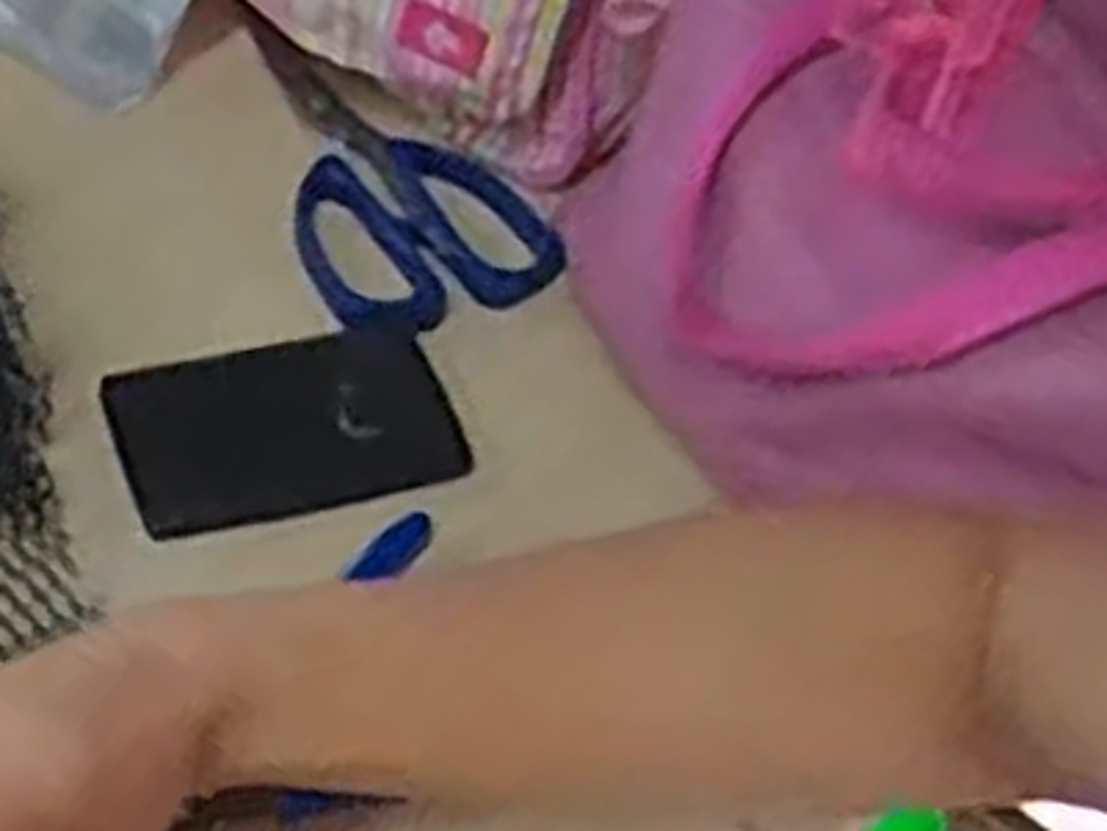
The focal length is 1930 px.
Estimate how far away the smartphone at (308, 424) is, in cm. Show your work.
Edges: (118, 462), (449, 400)
Actual size across the line of sight ≈ 10.5 cm
Apparent size = √((449 - 118)² + (462 - 400)²) = 337 px
Depth = focal length · actual size / apparent size = 1930 · 10.5 / 337 = 60.1 cm
